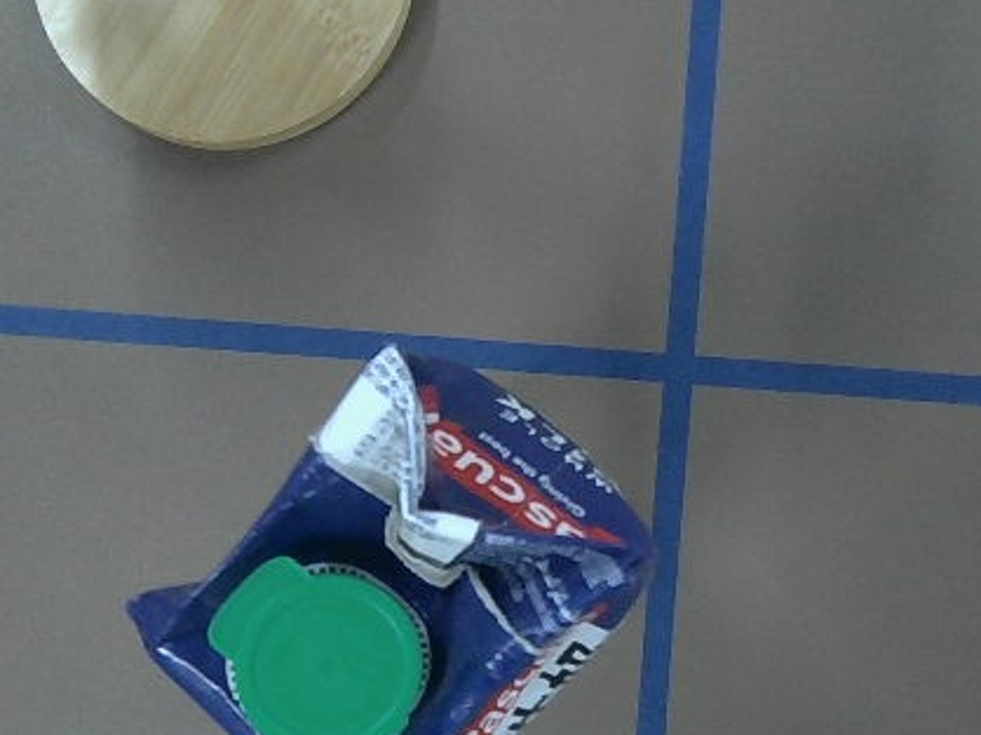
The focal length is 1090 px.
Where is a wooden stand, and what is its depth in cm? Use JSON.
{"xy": [214, 50], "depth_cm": 36.3}
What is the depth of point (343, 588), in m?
0.182
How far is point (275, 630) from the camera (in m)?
0.180
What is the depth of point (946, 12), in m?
0.374
